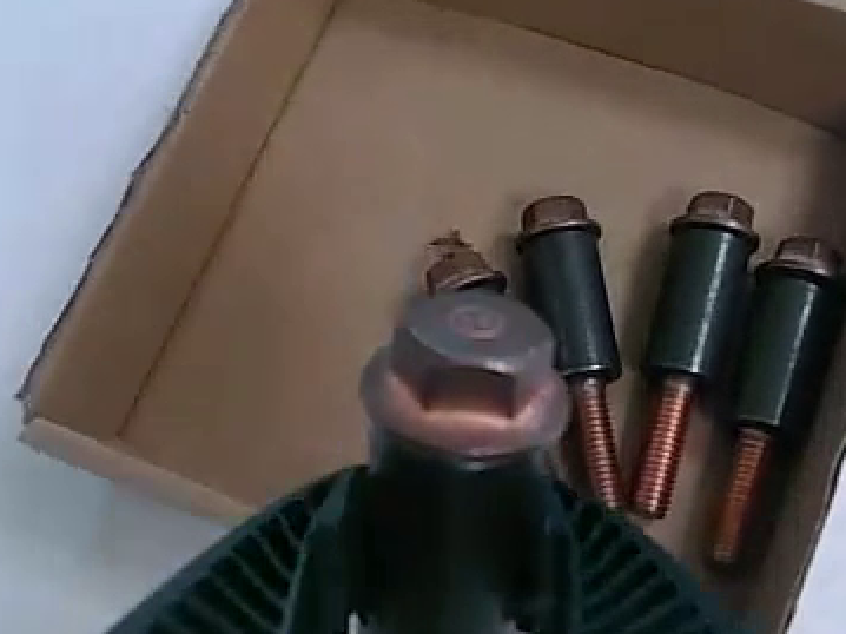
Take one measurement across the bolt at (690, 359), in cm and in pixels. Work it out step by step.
Real size ≈ 7.4 cm
Edges: (660, 517), (722, 193)
Apparent size = √((722 - 660)² + (517 - 193)²) = 330 px
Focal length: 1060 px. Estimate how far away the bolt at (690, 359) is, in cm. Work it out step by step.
Depth = focal length × real size / apparent size = 1060 × 7.4 / 330 = 23.8 cm
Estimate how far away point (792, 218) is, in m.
0.255
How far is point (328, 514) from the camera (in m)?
0.116
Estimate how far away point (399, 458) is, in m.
0.110
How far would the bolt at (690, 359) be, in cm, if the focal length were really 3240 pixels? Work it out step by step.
Depth = focal length × real size / apparent size = 3240 × 7.4 / 330 = 72.7 cm
